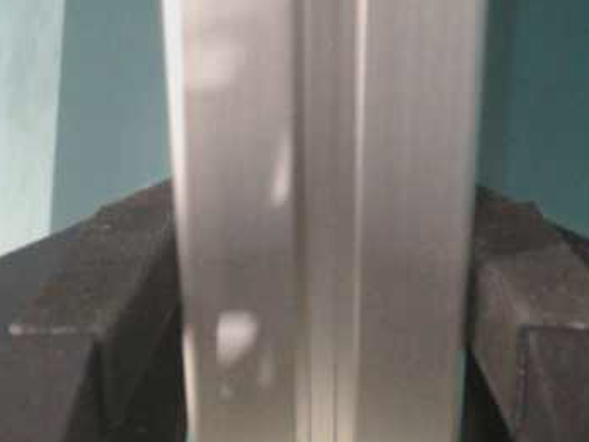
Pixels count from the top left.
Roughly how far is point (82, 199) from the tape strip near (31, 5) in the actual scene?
about 0.038 metres
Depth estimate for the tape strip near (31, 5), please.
about 0.185 metres
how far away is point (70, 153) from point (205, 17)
about 0.101 metres
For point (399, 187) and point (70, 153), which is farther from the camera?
point (70, 153)
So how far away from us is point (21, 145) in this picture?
about 0.198 metres
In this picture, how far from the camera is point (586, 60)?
about 0.194 metres
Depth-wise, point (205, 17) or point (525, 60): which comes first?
point (205, 17)
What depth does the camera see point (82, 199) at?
about 0.204 metres
